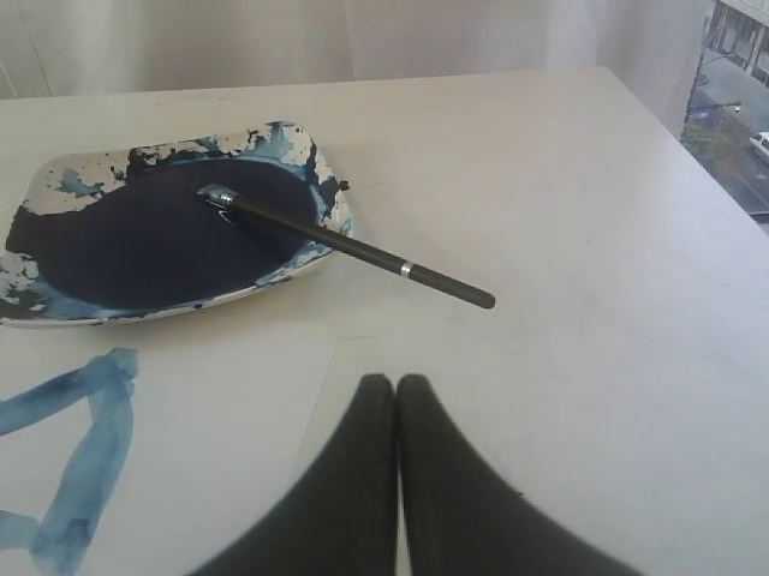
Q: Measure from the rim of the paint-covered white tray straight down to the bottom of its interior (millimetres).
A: 18 mm
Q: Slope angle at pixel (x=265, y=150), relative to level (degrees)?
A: 30 degrees
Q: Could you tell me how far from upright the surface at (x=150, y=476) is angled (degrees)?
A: 89 degrees
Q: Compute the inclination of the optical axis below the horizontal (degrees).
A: 39 degrees
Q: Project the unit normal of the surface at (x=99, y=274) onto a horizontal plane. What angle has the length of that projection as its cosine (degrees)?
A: 89 degrees
